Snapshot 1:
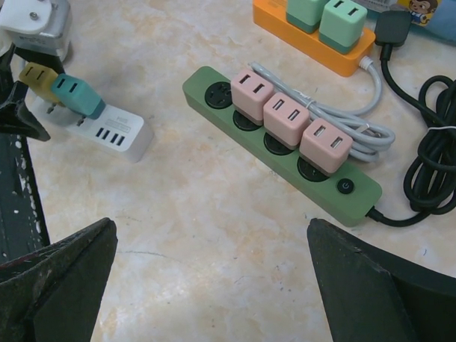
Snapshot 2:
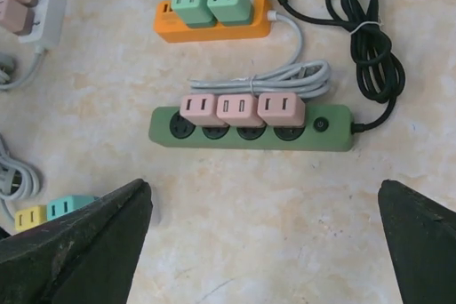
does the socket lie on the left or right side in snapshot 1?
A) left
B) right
B)
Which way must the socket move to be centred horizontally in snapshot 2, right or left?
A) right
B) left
B)
